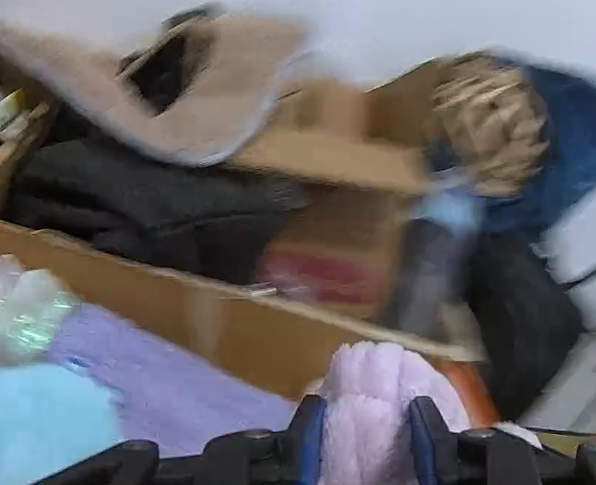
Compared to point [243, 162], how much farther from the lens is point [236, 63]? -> about 4.3 in
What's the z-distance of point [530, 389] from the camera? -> about 17.9 in
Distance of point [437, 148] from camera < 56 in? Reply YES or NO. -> YES
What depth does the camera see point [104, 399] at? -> about 10.0 in
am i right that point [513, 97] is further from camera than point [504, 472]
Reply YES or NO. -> YES
